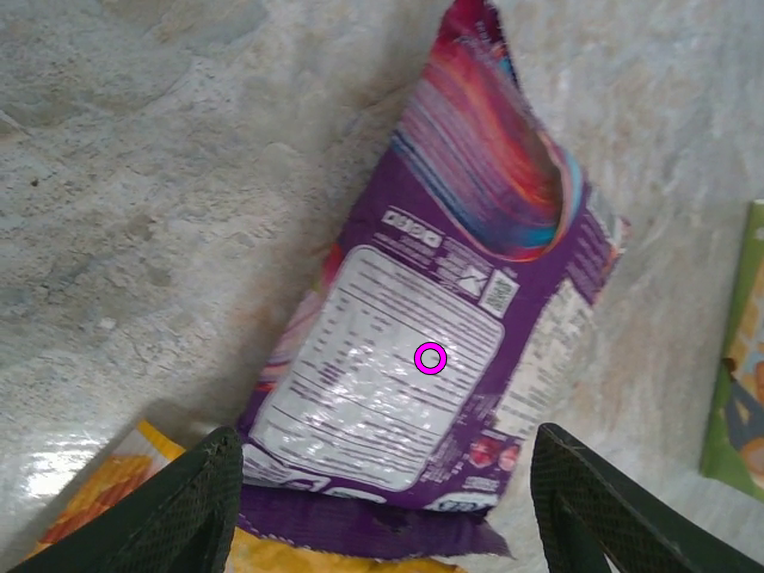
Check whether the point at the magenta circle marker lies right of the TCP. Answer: Yep.
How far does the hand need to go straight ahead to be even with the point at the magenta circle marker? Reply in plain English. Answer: The along-axis distance from the fingertips to the point at the magenta circle marker works out to 4.1 centimeters.
